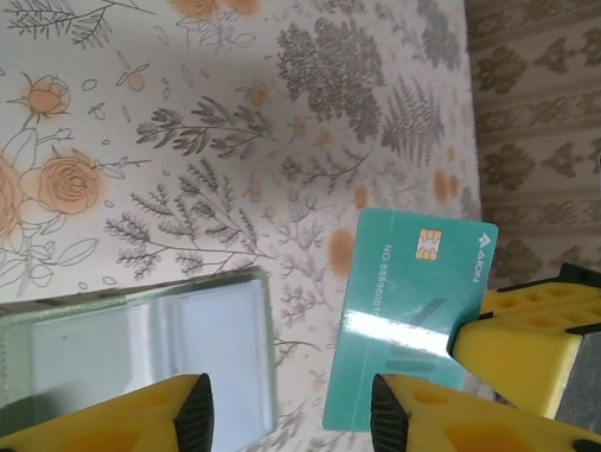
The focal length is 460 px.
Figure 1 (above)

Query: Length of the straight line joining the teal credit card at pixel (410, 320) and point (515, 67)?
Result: 62.2 cm.
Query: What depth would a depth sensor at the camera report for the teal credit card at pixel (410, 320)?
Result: 17.1 cm.
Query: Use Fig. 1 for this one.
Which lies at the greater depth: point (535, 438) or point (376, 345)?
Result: Point (376, 345).
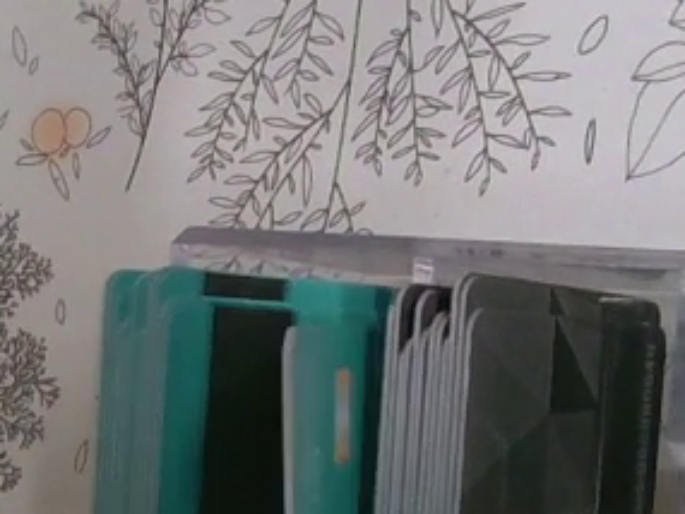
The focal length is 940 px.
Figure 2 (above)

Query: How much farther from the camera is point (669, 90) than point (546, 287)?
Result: 4.8 cm.
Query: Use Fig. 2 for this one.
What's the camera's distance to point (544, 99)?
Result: 17.9 cm.
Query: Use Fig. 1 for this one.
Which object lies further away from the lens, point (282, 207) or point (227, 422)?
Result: Point (282, 207).
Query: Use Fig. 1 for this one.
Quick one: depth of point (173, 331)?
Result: 23.7 cm.
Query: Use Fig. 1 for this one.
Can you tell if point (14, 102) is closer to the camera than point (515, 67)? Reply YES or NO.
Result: YES.
